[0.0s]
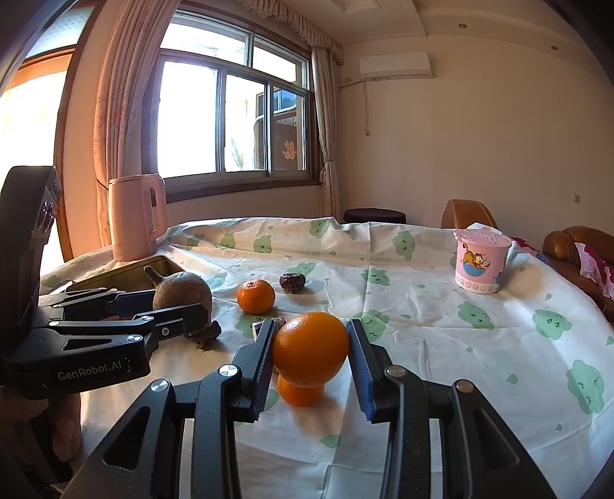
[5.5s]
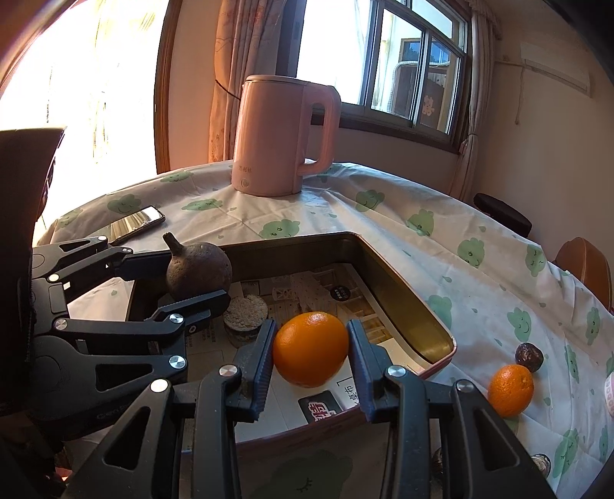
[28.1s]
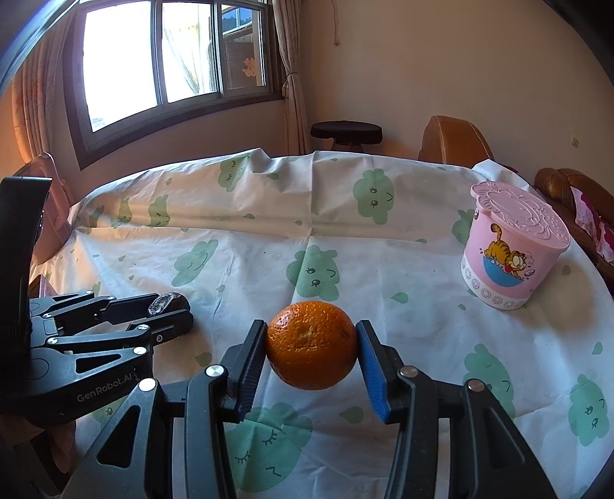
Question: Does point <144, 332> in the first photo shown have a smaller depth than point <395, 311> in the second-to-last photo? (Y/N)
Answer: Y

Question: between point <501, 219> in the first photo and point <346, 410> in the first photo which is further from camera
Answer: Point <501, 219> in the first photo

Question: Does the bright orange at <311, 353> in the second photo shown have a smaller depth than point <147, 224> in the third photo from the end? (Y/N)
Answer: Y

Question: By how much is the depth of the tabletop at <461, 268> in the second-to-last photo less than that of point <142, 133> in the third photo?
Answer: 0.62m

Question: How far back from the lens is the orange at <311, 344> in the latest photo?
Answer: Approx. 0.10m

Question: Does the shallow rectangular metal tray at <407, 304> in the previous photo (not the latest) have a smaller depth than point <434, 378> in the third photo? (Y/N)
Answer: N

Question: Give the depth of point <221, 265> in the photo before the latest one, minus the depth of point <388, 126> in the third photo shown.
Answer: -1.70m

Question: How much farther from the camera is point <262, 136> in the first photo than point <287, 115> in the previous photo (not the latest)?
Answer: 1.49m

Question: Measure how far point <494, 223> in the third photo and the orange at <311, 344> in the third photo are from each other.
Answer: Approx. 0.15m

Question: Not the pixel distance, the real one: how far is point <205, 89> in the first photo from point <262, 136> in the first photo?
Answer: Approx. 0.69m

